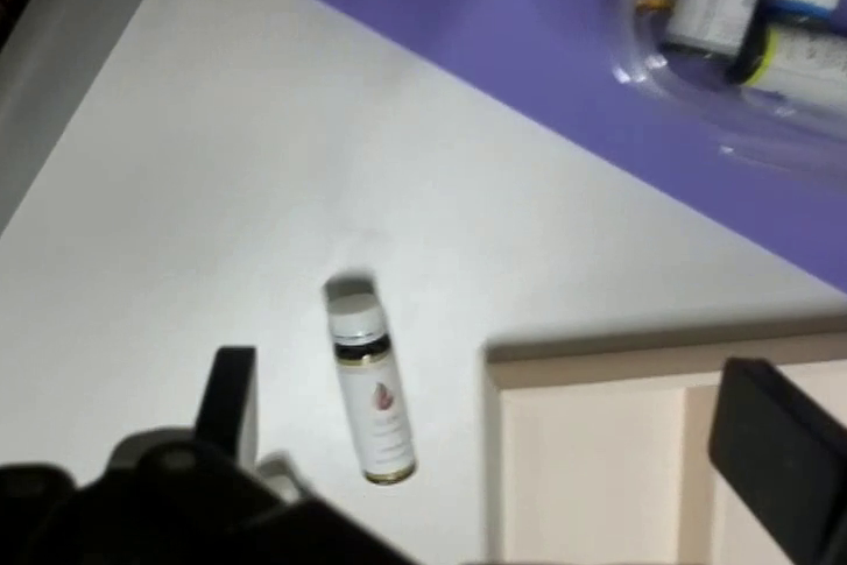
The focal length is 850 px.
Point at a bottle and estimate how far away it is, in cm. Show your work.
Pixel: (354, 313)
Endpoints: (351, 295), (393, 484)
Size in pixels = sqrt((393 - 351)^2 + (484 - 295)^2) = 194 px
Physical size: about 8.3 cm
Distance = focal length * physical size / size in pixels = 850 * 8.3 / 194 = 36.4 cm
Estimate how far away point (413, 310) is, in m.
0.355
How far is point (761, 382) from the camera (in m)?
0.145
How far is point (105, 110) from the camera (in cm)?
32.0
